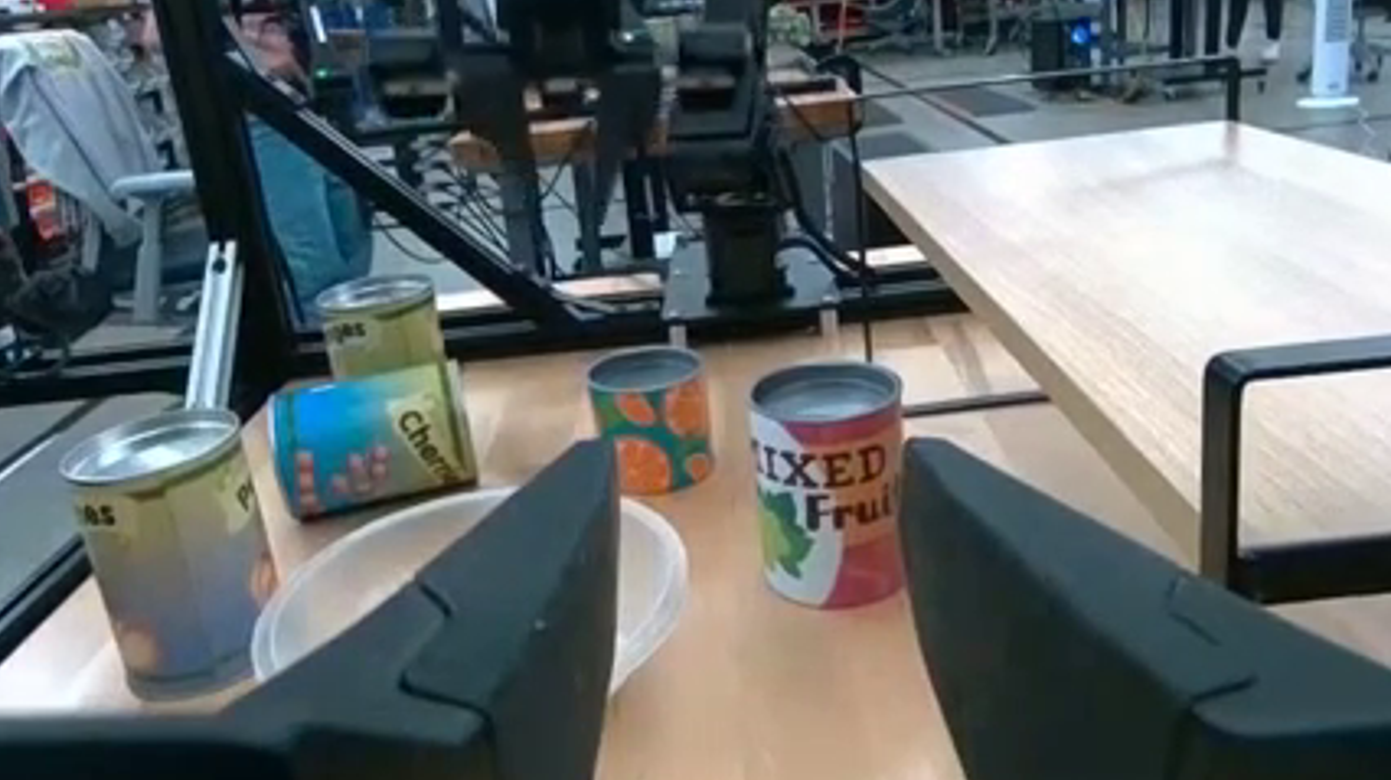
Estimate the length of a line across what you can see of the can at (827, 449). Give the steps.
Actual size ~ 10.1 cm
Opposite edges: (827, 363), (827, 605)
Size in the image = 605 - 363 = 242 px
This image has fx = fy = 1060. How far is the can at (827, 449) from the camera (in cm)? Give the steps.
Depth = focal length * actual size / size in the image = 1060 * 10.1 / 242 = 44.2 cm
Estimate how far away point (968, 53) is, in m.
4.385
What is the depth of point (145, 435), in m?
0.437
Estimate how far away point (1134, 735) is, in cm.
6.4
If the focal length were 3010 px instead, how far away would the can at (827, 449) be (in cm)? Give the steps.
Depth = focal length * actual size / size in the image = 3010 * 10.1 / 242 = 125.6 cm
